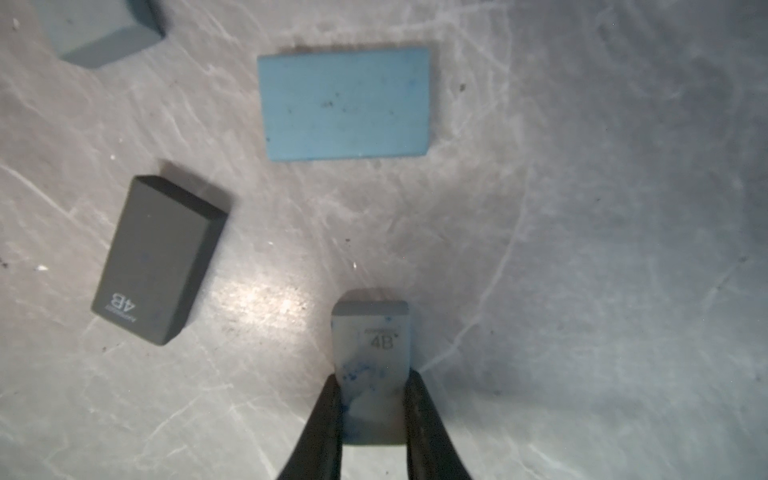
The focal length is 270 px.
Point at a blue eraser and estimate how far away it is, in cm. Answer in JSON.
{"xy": [345, 104], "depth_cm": 7.1}
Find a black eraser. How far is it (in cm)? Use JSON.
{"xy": [169, 227], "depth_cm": 7.8}
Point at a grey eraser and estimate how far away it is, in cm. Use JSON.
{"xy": [97, 31], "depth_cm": 6.8}
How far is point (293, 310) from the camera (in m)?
0.093
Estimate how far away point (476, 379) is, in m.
0.097
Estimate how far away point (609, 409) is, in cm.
9.8
